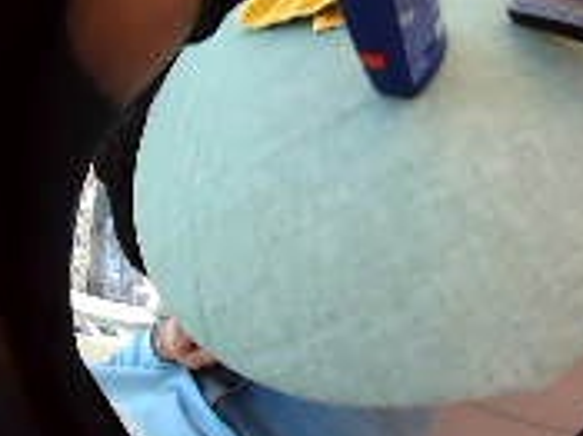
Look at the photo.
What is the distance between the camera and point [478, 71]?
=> 12.4cm
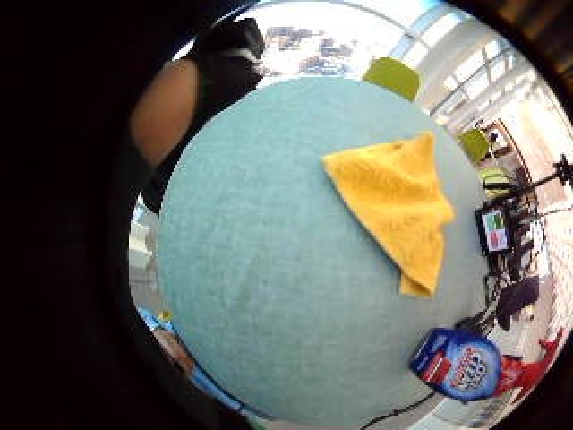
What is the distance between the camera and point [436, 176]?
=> 22.6cm
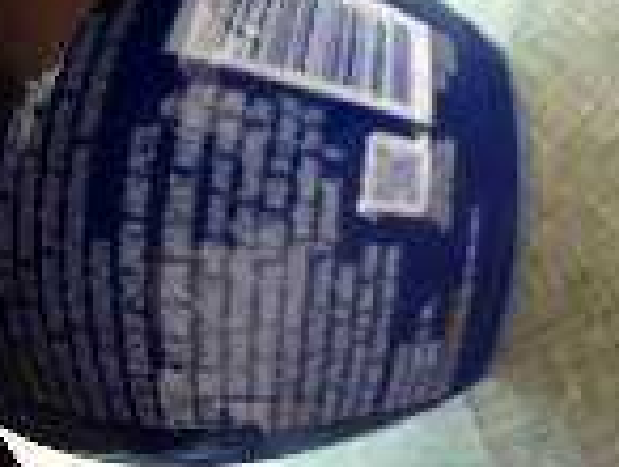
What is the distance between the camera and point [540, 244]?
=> 5.7cm
